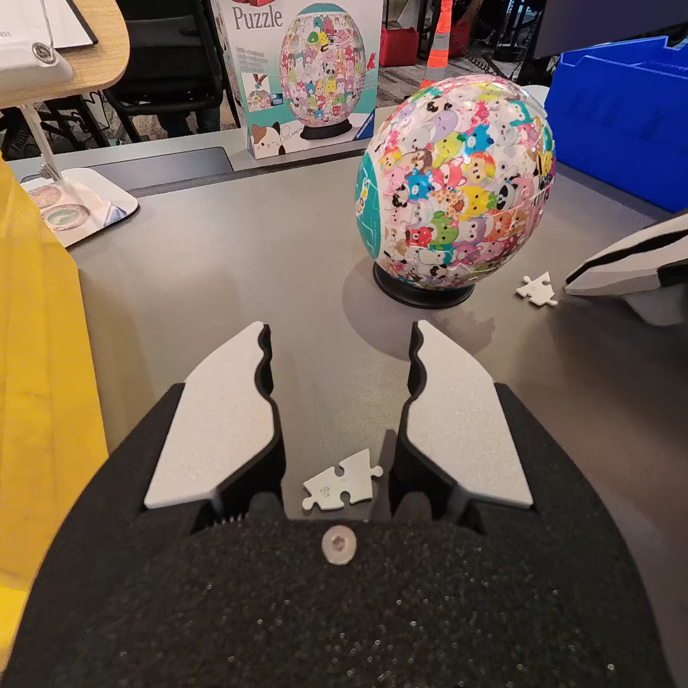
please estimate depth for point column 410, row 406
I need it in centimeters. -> 8.1 cm from the camera.
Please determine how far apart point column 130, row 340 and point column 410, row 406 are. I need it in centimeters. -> The distance is about 23.0 cm.
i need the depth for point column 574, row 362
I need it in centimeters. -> 20.7 cm, roughly.
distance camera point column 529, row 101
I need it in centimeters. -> Depth: 15.3 cm.
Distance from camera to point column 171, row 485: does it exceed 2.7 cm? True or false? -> true
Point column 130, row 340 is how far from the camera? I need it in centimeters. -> Roughly 22.0 cm.
